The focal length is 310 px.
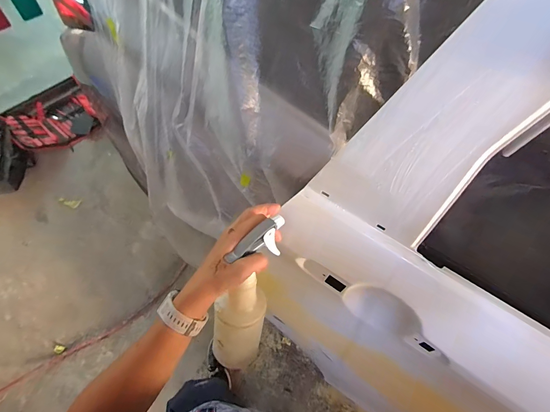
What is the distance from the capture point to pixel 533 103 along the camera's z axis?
0.918 ft

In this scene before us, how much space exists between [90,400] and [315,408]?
1.280 metres

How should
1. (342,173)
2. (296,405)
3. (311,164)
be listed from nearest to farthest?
(342,173), (311,164), (296,405)

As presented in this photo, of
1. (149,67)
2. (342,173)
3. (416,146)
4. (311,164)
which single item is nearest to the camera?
(416,146)

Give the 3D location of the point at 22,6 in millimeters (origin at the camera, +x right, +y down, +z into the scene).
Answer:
(-1397, -1107, 1705)

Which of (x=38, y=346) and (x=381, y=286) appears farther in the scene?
(x=38, y=346)

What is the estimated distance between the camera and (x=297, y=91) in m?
0.526

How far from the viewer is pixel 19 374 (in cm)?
140.8

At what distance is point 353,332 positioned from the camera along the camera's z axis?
0.566 metres

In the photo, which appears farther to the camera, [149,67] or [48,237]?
[48,237]

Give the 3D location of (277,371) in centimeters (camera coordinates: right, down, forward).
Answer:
(1.2, 77.7, 144.4)

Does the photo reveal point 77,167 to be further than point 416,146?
Yes

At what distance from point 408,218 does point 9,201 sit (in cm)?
215.9

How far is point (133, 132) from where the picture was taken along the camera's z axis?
79.0 cm

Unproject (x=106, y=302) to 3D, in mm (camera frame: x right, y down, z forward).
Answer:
(-878, 507, 1608)

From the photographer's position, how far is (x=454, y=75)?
30.4 cm

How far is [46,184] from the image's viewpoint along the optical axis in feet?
5.973

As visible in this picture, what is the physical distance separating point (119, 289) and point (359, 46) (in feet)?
5.469

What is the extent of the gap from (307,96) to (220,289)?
1.111 ft

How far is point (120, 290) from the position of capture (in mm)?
1618

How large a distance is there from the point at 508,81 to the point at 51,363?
6.292ft

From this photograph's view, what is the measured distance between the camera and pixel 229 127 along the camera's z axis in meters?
0.588

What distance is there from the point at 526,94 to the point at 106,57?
865 mm
